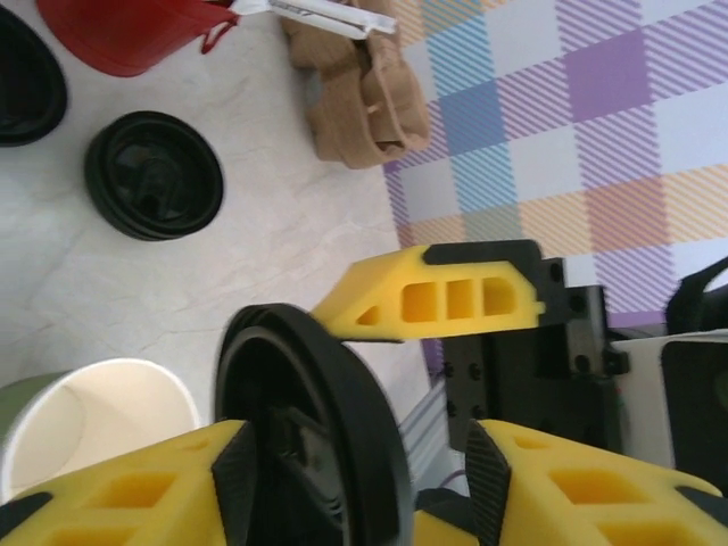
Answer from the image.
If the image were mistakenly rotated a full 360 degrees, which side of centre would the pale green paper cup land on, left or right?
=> left
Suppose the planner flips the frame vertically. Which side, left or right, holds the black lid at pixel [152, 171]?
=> left
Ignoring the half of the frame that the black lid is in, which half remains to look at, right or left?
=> right
